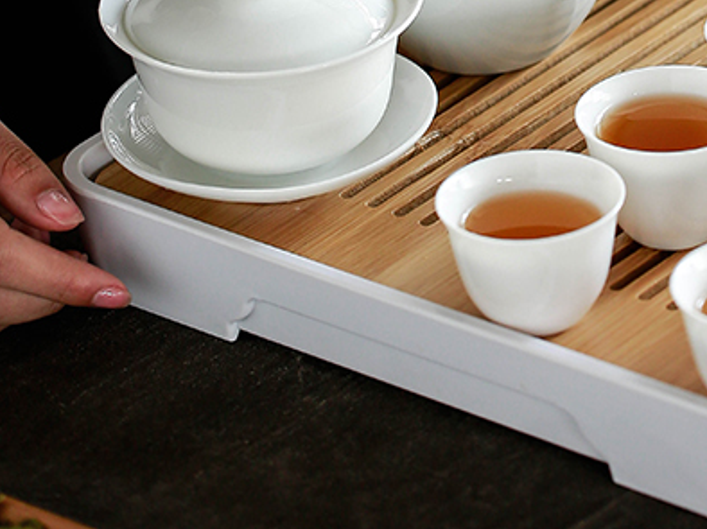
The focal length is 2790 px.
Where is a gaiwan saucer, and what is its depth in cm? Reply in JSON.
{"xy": [266, 189], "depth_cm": 88.2}
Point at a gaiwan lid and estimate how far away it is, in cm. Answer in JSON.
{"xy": [259, 2], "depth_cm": 86.9}
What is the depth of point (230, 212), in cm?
90.0
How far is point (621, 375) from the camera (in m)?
0.816
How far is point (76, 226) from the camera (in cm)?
90.4
